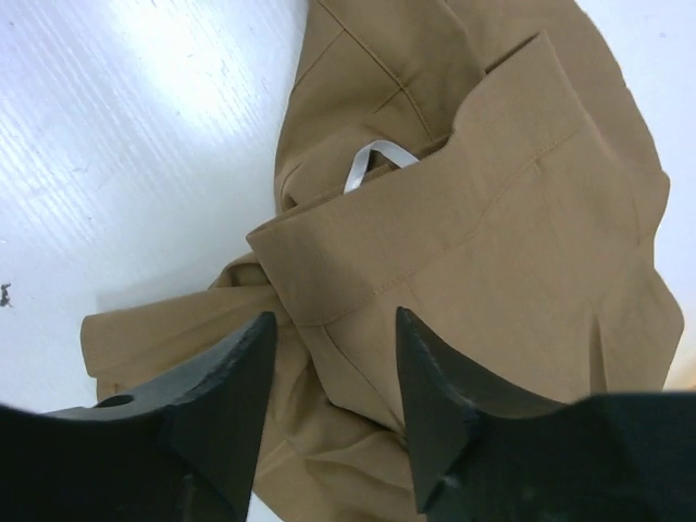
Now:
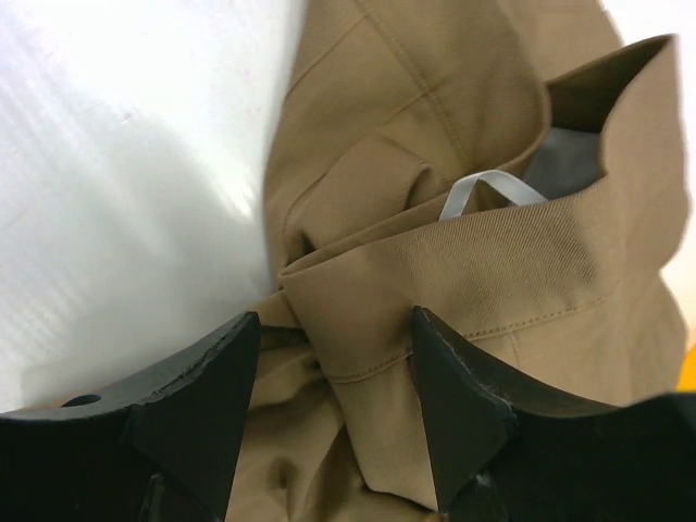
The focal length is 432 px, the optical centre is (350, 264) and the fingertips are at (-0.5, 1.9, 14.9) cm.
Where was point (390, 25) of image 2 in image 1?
[363, 35]
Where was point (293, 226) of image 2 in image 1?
[285, 192]
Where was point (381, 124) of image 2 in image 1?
[369, 115]
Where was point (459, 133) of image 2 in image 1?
[428, 119]
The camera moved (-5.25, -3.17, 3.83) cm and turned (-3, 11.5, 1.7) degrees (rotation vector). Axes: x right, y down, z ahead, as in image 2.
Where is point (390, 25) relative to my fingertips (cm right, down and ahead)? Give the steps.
Same point in image 1: (363, 35)
Lens distortion: small
With the camera's turn undone = (363, 35) rotated by (3, -11.5, -1.7) degrees = (267, 2)
Parallax in x = 267 - 390 = -123 px
Pixels from centre = 267 - 350 = -83 px
Depth = (focal length × move right - pixels from centre × move ahead) / parallax = (432 × (-5.25) - (-83) × 3.83) / (-123) = (-2268 - (-317.89)) / (-123) = -1950.11 / (-123) = 15.9 cm
Right of the camera = (x - centre x) × depth / focal length = (390 - 350) × 15.9 / 432 = 1.5 cm
Down from the camera = (y - centre y) × depth / focal length = (25 - 264) × 15.9 / 432 = -8.8 cm
Offset = (right, down, depth) - fingertips = (1.5, -8.8, 15.9) - (-0.5, 1.9, 14.9) = (2.0, -10.7, 1.0) cm
Between the fingers? no
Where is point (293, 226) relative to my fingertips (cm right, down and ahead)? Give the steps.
Same point in image 1: (285, 192)
Lens distortion: small
With the camera's turn undone = (285, 192) rotated by (3, -11.5, -1.7) degrees = (188, 167)
Parallax in x = 188 - 293 = -105 px
Pixels from centre = 188 - 350 = -162 px
Depth = (focal length × move right - pixels from centre × move ahead) / parallax = (432 × (-5.25) - (-162) × 3.83) / (-105) = (-2268 - (-620.46)) / (-105) = -1647.54 / (-105) = 15.7 cm
Right of the camera = (x - centre x) × depth / focal length = (293 - 350) × 15.7 / 432 = -2.1 cm
Down from the camera = (y - centre y) × depth / focal length = (226 - 264) × 15.7 / 432 = -1.4 cm
Offset = (right, down, depth) - fingertips = (-2.1, -1.4, 15.7) - (-0.5, 1.9, 14.9) = (-1.6, -3.3, 0.8) cm
Between the fingers? no
